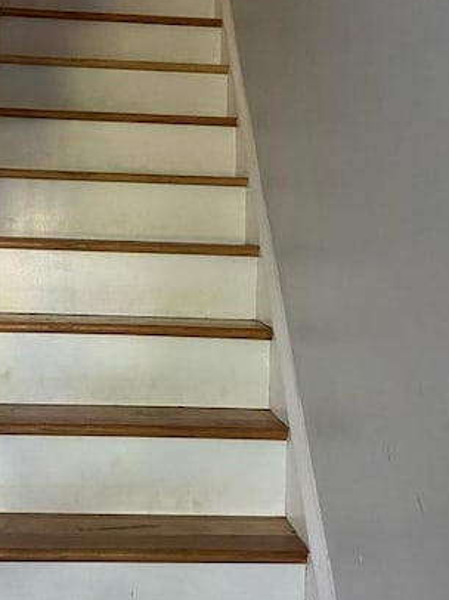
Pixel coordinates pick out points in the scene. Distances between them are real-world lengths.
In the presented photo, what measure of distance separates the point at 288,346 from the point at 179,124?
3.20 ft

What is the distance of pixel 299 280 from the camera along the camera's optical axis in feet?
6.34

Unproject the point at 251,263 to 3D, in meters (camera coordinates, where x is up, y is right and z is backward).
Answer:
(0.10, 0.07, -2.32)

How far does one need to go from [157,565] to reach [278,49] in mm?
1297

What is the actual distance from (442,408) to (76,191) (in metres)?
1.52

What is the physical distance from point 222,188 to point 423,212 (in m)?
1.33

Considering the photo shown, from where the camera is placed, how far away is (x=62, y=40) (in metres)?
2.88

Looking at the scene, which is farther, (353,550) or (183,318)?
(183,318)

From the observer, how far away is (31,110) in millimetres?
2545

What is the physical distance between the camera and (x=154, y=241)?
7.83 ft

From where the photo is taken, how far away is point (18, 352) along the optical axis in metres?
1.99

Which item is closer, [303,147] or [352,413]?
[352,413]

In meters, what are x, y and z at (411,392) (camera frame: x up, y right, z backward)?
(-0.13, 0.27, -1.27)

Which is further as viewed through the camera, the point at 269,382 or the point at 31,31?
the point at 31,31

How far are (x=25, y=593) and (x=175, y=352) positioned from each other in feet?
2.16

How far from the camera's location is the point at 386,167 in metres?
1.37

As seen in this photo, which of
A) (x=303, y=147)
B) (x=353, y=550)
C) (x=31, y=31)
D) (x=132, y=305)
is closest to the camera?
(x=353, y=550)

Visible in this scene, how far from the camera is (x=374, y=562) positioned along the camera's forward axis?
141cm

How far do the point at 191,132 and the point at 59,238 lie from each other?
62 centimetres

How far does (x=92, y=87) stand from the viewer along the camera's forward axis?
108 inches

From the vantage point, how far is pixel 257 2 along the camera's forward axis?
8.07 ft

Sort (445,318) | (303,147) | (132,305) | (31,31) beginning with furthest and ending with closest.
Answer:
(31,31) > (132,305) > (303,147) > (445,318)

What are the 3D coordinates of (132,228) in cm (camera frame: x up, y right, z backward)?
(21, -27, -246)
